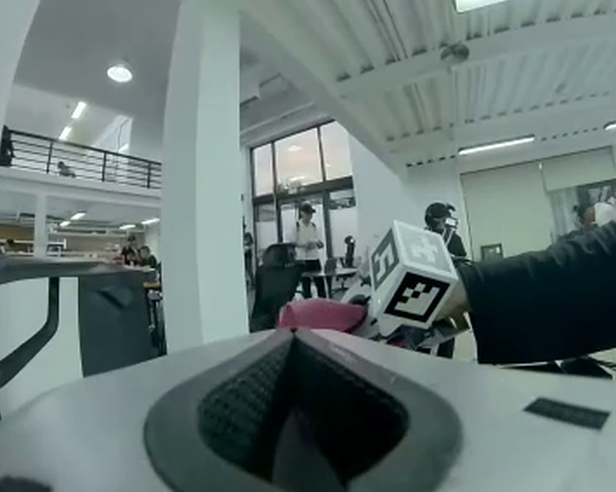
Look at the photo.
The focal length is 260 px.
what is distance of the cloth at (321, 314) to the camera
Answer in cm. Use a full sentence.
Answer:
In camera coordinates, the cloth at (321, 314) has a depth of 32.0 cm.
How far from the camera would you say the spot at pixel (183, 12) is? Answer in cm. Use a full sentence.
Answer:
Relative to the camera, the spot at pixel (183, 12) sits at a depth of 90.9 cm.
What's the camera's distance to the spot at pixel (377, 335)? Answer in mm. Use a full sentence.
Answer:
The spot at pixel (377, 335) appears at a camera distance of 296 mm.
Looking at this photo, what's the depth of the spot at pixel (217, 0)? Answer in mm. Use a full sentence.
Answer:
The spot at pixel (217, 0) is at a depth of 858 mm.
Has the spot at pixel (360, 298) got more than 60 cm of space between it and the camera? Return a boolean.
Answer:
false
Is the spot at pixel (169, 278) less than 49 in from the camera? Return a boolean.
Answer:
true
